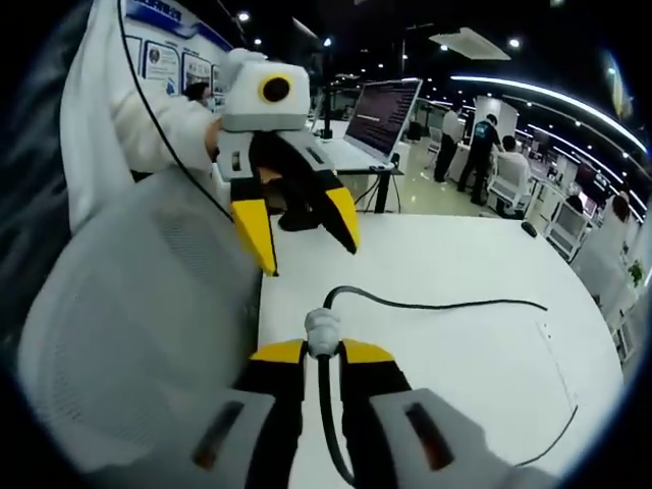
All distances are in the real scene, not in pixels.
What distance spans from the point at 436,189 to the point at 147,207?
351.7cm

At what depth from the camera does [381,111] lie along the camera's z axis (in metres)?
0.51

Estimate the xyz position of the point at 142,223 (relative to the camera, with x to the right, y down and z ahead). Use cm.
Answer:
(-20.7, -2.6, 17.5)

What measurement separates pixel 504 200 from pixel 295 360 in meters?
2.76

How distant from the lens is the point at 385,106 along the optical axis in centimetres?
49.5

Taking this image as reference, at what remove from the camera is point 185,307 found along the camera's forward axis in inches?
8.13

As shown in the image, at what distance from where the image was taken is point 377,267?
1.393 ft

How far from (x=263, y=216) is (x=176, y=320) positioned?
171 millimetres

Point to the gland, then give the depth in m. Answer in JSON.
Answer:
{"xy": [321, 328], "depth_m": 0.122}

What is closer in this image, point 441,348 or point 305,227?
point 441,348

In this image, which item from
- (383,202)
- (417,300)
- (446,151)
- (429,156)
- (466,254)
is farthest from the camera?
(429,156)

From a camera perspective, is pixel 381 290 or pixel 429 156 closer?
pixel 381 290

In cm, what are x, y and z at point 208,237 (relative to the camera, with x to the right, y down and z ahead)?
(-17.5, -1.3, 28.6)

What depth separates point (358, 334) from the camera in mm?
302

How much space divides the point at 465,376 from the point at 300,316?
0.28 m

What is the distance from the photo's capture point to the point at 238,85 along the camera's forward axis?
12.4 cm

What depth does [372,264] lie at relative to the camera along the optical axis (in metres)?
0.43

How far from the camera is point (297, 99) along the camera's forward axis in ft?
0.50
